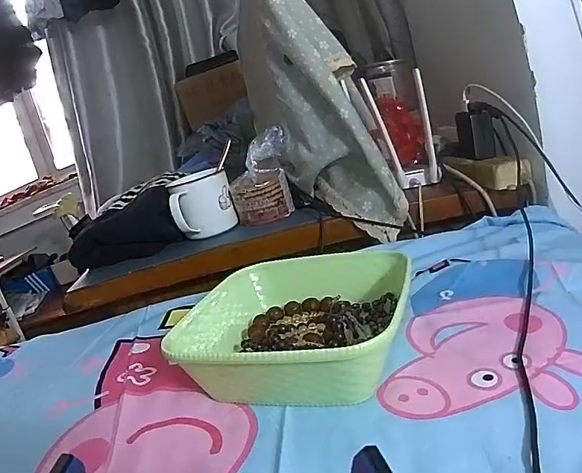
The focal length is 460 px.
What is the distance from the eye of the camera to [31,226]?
1904 mm

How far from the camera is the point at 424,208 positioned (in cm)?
58.2

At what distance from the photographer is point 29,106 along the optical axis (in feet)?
6.009

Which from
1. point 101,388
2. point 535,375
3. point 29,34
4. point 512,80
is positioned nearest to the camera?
point 535,375

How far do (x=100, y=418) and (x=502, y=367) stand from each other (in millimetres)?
311

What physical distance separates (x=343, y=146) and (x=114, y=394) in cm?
38.5

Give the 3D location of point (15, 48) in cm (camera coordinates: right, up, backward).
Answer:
(-91.6, 73.5, -132.7)

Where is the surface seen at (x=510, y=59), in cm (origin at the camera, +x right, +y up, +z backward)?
(29.3, 24.7, -52.9)

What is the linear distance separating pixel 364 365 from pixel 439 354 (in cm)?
8.3

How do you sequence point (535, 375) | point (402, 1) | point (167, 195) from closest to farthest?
point (535, 375) → point (167, 195) → point (402, 1)

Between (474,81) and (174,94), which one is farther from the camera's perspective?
(174,94)

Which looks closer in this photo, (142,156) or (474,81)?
(474,81)

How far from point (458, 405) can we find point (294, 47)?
447 mm

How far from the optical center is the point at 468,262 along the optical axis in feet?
1.431

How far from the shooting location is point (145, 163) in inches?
65.03

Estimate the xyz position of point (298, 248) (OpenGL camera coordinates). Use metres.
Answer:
(0.010, -0.016, -0.590)

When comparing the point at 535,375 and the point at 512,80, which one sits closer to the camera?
the point at 535,375

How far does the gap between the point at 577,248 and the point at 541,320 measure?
0.169 m

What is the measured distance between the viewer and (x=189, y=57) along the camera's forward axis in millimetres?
1671

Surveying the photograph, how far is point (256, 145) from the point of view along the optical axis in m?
0.645

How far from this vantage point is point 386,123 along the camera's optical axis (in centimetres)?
69.9

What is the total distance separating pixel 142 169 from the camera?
1.666m

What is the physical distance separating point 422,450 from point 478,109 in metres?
0.497
